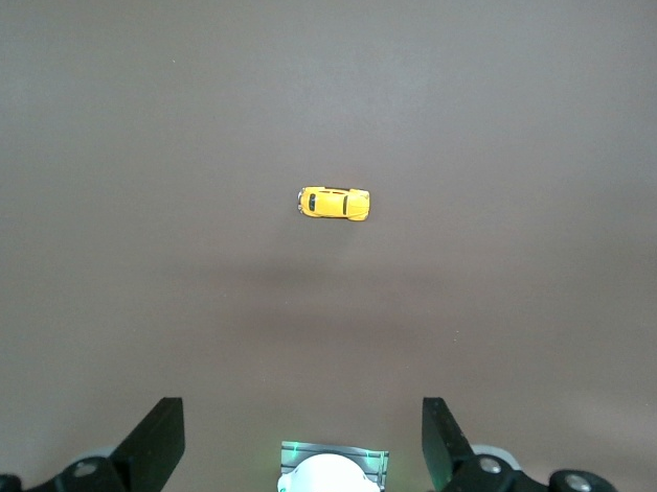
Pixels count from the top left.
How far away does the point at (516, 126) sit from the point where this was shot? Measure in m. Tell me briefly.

0.605m, roughly.

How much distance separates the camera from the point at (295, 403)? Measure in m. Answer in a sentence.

It's 0.716m away.

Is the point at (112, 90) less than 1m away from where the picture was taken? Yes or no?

yes

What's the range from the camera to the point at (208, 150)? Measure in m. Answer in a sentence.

I'd estimate 0.633m.

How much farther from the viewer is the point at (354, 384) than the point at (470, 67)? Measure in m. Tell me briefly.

by 0.112m

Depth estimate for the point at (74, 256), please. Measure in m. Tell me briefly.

0.677m, roughly.

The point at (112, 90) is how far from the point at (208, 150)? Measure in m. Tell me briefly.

Straight line: 0.171m.

